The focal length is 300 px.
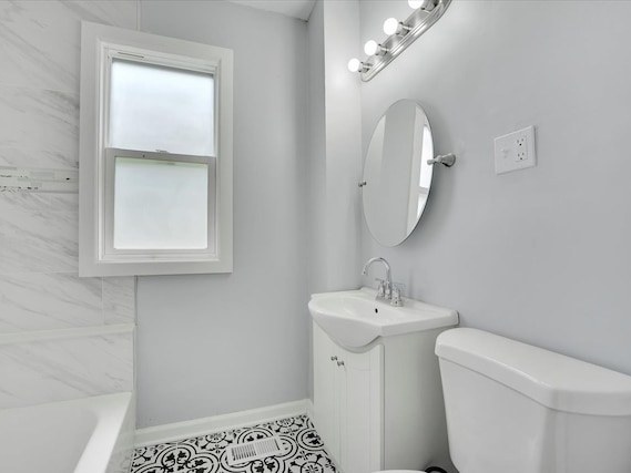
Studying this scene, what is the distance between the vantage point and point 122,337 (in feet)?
5.03

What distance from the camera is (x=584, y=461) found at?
68 cm

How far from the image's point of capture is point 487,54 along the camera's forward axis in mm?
1091

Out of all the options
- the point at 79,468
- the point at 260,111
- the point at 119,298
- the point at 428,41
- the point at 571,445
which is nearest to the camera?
the point at 571,445

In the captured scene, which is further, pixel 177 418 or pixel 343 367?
pixel 177 418

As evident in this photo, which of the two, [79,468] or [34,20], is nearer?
[79,468]

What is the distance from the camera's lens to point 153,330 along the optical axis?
5.46ft

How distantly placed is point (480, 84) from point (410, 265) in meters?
0.77

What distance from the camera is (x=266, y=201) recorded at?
75.7 inches

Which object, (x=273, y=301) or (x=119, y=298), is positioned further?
(x=273, y=301)

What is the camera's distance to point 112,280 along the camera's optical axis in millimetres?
1582

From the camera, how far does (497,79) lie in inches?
41.6

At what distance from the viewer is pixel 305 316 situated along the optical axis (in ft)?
6.64

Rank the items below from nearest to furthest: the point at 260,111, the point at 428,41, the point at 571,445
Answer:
the point at 571,445
the point at 428,41
the point at 260,111

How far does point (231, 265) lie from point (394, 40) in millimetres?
1468

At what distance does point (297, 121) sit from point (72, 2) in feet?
4.40

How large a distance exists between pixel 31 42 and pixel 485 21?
2084 millimetres

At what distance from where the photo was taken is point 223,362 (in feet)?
5.93

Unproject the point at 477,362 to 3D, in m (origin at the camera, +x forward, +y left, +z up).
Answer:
(0.84, -0.43, -0.34)

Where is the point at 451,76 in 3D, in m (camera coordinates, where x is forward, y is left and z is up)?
(1.23, -0.54, 0.63)

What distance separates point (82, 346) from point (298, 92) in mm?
1931

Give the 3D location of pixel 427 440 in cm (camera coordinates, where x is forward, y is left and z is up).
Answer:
(113, -41, -74)

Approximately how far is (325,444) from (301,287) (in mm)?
871
